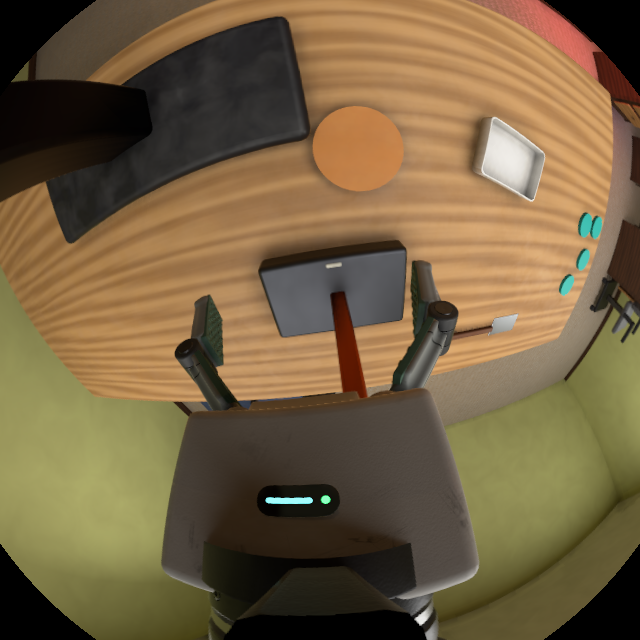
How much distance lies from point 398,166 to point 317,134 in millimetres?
114

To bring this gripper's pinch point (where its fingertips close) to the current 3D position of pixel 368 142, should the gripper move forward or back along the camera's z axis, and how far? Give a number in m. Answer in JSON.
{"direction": "forward", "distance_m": 0.079}

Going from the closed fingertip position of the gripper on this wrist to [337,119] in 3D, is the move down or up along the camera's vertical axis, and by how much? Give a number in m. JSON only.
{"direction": "up", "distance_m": 0.227}

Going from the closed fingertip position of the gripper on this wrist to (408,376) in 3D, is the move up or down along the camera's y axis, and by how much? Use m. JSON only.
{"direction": "down", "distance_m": 0.041}

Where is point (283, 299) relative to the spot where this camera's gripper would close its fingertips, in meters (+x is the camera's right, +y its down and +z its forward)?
(-0.049, -0.011, 0.198)

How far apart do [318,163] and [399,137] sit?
4.51 inches

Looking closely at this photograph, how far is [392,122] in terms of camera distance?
0.708 ft

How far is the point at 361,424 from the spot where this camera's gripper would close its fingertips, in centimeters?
11.4

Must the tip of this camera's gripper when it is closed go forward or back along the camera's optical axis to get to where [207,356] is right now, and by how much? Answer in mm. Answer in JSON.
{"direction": "back", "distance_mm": 37}

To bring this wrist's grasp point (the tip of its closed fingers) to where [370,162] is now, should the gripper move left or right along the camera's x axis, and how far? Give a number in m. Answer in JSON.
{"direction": "right", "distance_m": 0.072}

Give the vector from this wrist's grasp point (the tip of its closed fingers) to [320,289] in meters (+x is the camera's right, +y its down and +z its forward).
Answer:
(0.007, -0.025, 0.189)

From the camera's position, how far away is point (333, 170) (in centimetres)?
26.1

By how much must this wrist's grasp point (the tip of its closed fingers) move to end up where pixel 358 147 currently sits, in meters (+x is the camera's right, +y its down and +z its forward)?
(0.055, -0.199, 0.084)

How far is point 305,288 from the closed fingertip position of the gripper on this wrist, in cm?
19.0

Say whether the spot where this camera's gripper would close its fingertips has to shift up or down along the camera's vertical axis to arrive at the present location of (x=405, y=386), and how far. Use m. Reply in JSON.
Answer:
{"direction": "down", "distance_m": 0.045}

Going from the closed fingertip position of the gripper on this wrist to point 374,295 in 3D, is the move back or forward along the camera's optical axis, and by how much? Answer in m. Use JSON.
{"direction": "forward", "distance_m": 0.200}

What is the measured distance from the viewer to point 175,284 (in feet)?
1.208

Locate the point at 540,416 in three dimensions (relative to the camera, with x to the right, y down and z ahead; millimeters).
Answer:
(3431, 1502, 2284)

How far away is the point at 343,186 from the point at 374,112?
114mm

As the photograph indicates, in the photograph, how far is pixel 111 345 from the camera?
1.517 ft
